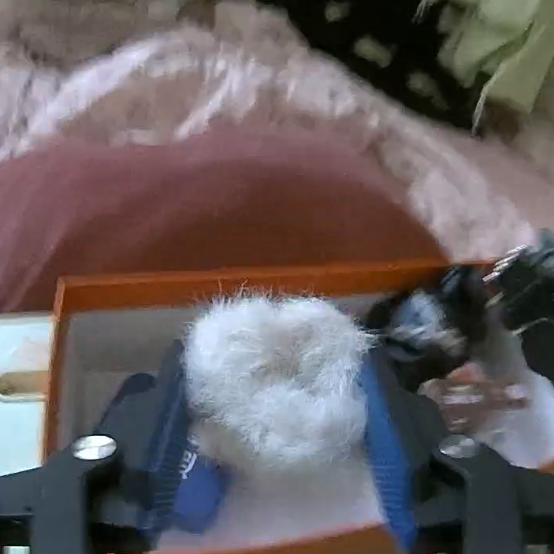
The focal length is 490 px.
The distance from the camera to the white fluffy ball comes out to 10.6 centimetres.
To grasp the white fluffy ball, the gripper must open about 3.9 centimetres.
